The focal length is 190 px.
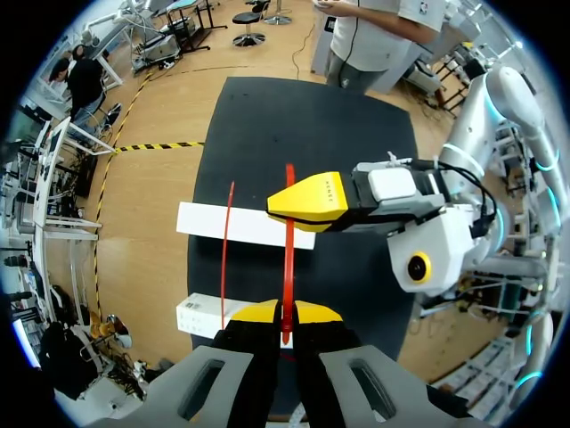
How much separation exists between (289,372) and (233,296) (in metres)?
0.294

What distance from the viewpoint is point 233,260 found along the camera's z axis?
44.5 cm

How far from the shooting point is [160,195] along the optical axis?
1.168 meters

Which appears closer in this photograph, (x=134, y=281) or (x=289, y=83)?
(x=289, y=83)

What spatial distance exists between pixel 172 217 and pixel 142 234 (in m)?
0.322

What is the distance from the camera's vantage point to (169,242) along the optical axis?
3.774ft

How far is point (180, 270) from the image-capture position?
1.143 metres

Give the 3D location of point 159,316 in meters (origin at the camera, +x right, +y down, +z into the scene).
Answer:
(-1.026, 0.758, 1.092)

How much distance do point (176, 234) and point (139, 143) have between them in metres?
0.951

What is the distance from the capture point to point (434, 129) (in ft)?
4.925

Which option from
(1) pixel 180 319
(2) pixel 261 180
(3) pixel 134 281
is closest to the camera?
(1) pixel 180 319

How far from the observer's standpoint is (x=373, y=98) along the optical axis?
0.529 meters

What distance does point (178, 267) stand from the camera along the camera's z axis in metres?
1.144

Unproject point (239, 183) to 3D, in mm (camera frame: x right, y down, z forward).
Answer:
(-127, -94, 461)

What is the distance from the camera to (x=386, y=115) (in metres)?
0.527

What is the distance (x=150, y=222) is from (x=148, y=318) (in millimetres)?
811

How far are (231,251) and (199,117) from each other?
134.9cm

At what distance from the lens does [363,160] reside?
0.500 metres

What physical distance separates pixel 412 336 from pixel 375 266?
5.313ft

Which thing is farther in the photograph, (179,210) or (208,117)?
(208,117)

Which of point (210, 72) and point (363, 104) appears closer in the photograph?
point (363, 104)

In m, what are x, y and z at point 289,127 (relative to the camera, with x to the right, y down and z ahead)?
(0.002, -0.259, 0.486)

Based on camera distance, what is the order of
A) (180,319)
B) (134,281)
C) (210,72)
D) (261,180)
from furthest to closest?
(210,72) → (134,281) → (261,180) → (180,319)
